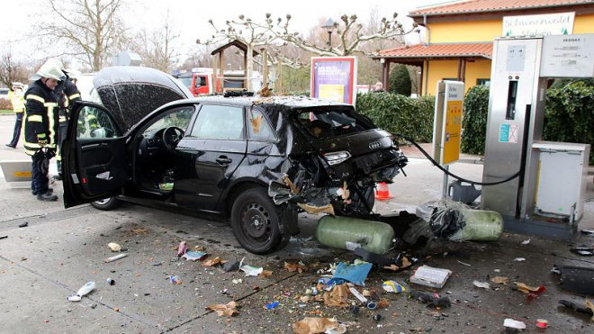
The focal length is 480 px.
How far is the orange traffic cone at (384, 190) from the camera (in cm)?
764.3
